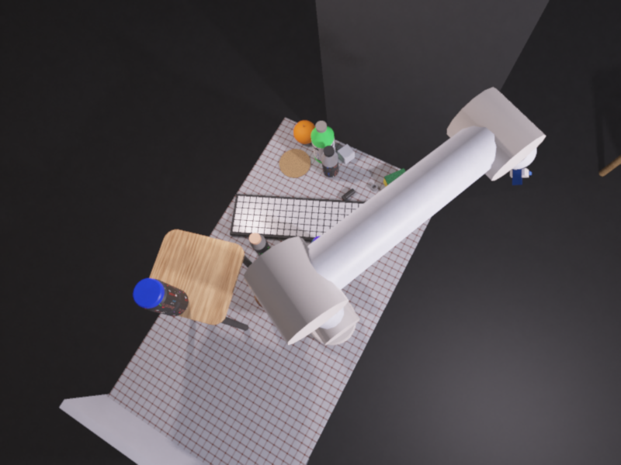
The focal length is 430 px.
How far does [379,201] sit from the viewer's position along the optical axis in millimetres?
602

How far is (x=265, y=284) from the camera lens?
54.8cm

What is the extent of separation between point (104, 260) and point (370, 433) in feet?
4.658

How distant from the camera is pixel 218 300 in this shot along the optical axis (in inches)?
36.47

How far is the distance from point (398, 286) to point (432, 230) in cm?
30.0

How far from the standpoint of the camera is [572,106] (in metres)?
2.028

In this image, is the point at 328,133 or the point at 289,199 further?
the point at 289,199

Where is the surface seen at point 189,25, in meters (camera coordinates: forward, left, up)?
(2.383, 0.675, 1.156)

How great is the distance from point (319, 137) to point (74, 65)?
75.39 inches

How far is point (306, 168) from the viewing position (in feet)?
4.272

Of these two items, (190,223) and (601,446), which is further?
(190,223)

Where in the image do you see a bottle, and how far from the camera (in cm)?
(330, 163), 118.9 cm

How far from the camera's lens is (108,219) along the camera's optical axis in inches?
81.58

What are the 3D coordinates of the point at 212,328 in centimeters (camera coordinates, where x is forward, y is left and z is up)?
(118.7, 27.3, -26.9)

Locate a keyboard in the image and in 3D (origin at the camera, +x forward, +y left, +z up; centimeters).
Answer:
(287,216), at (124.8, 6.7, 4.7)

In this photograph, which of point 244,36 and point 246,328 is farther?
point 244,36

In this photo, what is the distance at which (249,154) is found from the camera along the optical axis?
210.8 centimetres

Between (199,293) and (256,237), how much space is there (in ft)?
0.842

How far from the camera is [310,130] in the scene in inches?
50.30
